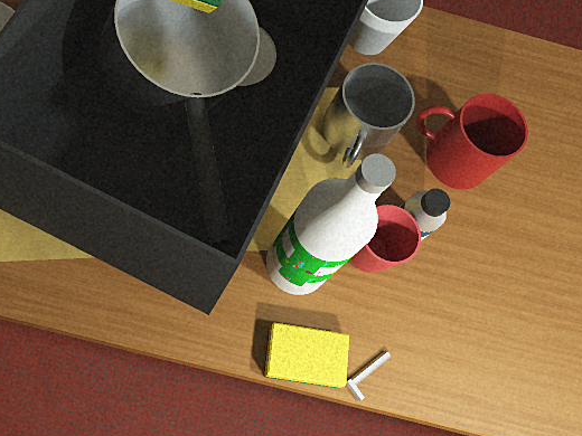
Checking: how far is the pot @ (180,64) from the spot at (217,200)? Approx. 0.23 metres
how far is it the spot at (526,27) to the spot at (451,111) Approx. 1.41 metres
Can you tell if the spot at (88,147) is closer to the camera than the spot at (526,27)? Yes
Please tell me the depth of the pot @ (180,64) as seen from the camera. Approx. 0.91 metres
